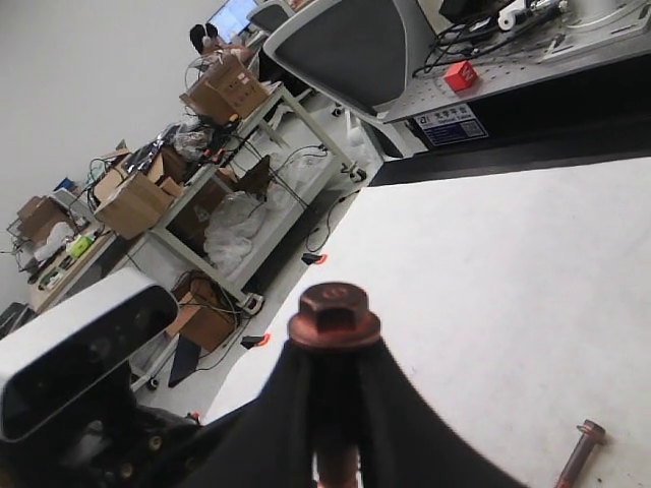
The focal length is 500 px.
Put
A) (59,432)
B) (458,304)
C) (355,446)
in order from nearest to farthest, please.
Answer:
(355,446), (59,432), (458,304)

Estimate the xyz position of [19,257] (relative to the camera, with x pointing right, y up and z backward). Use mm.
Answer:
(-1967, -222, -3172)

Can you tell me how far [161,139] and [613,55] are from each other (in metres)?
2.069

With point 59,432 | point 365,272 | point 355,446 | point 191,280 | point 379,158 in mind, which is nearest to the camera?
point 355,446

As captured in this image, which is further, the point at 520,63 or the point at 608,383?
the point at 520,63

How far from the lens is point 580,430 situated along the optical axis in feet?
1.239

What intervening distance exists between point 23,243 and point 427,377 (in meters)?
3.331

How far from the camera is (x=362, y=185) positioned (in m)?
2.406

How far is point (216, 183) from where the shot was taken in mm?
2630

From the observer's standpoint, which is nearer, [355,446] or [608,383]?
[355,446]

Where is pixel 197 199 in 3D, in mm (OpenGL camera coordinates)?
(-697, 119, -2599)

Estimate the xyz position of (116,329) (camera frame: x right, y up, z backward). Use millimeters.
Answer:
(-86, -43, -202)

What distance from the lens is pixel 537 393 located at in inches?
16.59

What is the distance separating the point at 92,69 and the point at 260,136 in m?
1.279

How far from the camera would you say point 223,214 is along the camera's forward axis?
2528mm

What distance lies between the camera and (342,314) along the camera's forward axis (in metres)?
0.099

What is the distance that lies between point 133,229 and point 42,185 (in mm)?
1504

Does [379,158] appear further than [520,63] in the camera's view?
Yes

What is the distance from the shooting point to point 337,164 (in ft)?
8.297

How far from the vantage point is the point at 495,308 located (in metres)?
0.511

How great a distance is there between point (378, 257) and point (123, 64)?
123.00 inches

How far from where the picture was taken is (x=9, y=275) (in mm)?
3162

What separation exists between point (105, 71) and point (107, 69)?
0.019 meters
